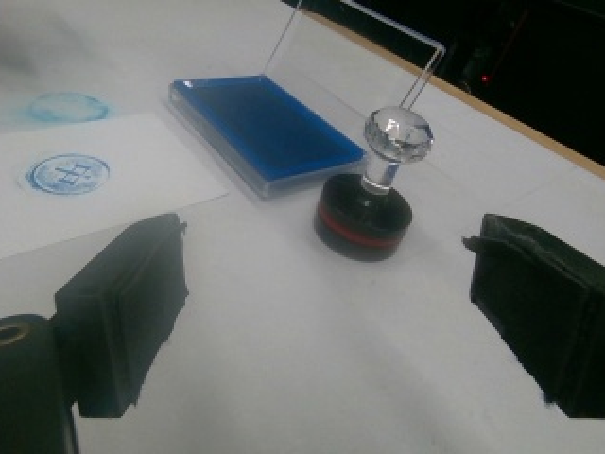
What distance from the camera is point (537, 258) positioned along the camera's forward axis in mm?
77

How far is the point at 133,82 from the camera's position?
32.8cm

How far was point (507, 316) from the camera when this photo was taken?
87 millimetres

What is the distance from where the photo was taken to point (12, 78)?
29.0 centimetres

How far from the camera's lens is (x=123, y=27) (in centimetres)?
41.4

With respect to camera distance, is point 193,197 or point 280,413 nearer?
point 280,413

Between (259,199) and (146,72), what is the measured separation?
0.610 feet

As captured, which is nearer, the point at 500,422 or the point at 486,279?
the point at 486,279

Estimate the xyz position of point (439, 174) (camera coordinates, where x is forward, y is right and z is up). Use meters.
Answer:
(0.323, 0.107, 0.041)

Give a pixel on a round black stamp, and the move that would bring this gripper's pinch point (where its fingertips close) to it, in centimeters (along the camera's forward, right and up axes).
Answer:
(365, 214), offset (10.3, 2.6, 1.3)

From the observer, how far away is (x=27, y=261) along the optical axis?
0.581 feet

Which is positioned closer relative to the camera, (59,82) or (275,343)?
(275,343)

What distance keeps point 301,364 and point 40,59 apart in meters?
0.322

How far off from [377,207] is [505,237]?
0.435 feet

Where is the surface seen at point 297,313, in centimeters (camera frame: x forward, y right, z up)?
(18.9, -0.2, -4.0)

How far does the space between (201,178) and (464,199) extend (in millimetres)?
188

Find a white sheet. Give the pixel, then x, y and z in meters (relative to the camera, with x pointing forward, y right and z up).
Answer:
[10, 190], at (0.207, -0.150, 0.019)

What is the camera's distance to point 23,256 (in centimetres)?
17.9

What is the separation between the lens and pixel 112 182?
229 mm
